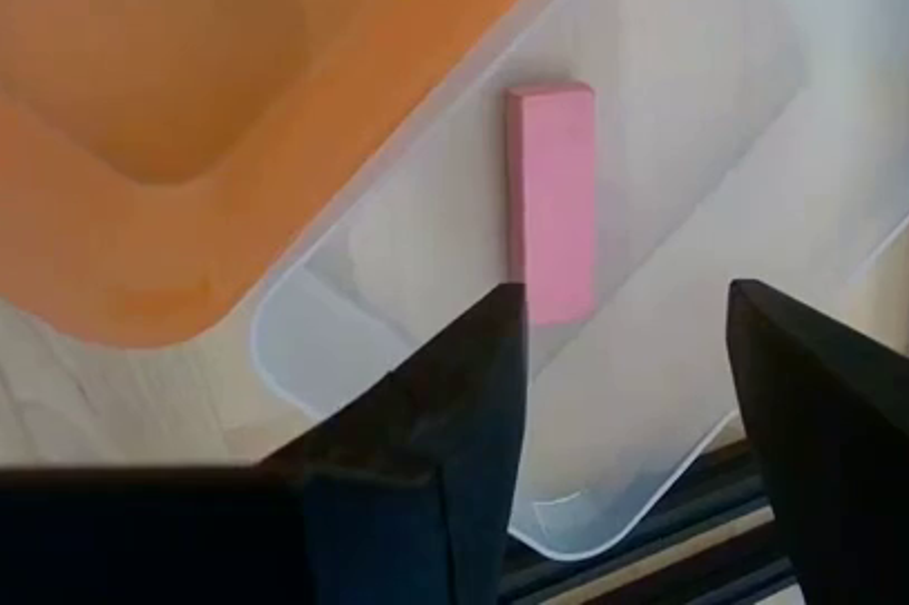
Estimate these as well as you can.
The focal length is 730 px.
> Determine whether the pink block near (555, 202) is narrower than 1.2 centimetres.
no
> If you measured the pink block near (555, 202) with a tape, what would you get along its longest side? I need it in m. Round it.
0.08 metres
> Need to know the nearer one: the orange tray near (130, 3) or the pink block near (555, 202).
the orange tray
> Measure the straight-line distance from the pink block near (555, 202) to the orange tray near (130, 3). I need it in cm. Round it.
12 centimetres
